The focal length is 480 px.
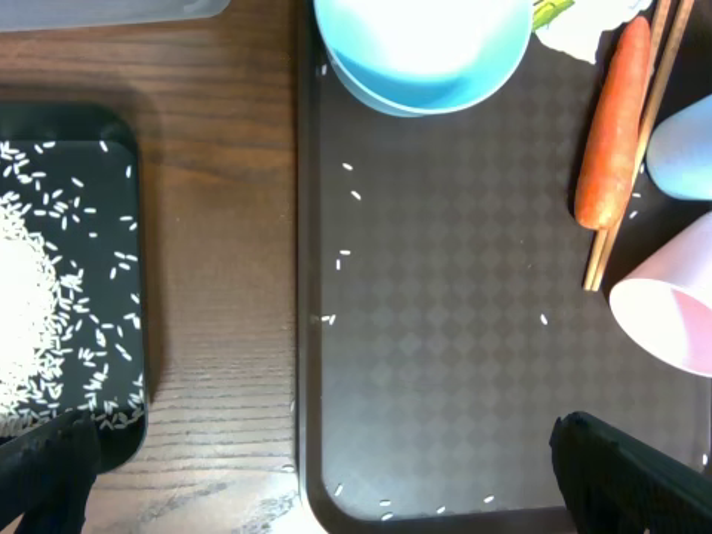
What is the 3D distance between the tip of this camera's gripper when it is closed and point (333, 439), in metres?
0.209

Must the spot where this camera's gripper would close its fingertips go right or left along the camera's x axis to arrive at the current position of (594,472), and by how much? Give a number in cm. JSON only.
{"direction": "right", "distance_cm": 4.7}

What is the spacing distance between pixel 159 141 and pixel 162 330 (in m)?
0.109

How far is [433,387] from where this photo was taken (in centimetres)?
30.4

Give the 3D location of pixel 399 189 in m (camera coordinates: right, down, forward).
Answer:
(0.026, -0.048, 0.298)

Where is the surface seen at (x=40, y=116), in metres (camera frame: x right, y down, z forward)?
(-0.176, -0.084, 0.257)

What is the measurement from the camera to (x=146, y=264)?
0.272m

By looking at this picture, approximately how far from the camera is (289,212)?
0.288m

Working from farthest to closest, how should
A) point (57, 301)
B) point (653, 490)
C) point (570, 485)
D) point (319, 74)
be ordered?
point (319, 74), point (57, 301), point (570, 485), point (653, 490)

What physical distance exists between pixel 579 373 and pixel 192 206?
268 millimetres

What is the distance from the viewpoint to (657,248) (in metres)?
0.333

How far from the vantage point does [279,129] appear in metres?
0.287

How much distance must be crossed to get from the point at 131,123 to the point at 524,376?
0.938ft

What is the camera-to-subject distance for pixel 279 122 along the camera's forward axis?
0.940 feet

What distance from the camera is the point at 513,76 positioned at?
0.312m

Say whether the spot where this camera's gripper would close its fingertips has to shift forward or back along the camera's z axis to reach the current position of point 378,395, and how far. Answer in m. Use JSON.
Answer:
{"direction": "forward", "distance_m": 0.202}

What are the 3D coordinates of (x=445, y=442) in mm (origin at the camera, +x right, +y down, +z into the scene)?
(56, 111, 306)

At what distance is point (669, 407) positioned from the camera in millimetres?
337

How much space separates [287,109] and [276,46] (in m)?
0.038

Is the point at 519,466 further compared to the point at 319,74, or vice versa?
the point at 519,466

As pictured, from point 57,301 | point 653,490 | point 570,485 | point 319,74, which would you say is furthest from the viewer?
point 319,74

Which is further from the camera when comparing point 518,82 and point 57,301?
point 518,82

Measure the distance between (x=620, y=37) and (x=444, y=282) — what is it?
0.195 m

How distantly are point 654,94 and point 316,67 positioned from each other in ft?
0.731

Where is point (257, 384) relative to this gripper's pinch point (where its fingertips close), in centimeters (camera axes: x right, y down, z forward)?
(-5.3, 3.7, 19.0)

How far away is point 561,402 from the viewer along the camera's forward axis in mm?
321
